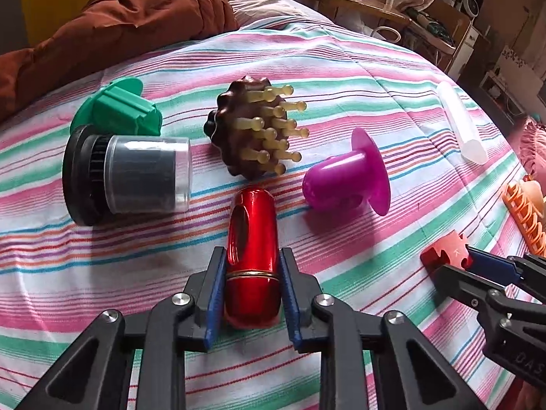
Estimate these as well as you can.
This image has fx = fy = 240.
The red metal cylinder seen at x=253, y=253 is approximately 2.4cm in width.
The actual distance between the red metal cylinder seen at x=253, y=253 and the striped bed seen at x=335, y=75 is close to 23.9cm.
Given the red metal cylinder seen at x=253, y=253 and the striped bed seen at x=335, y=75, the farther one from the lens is the striped bed.
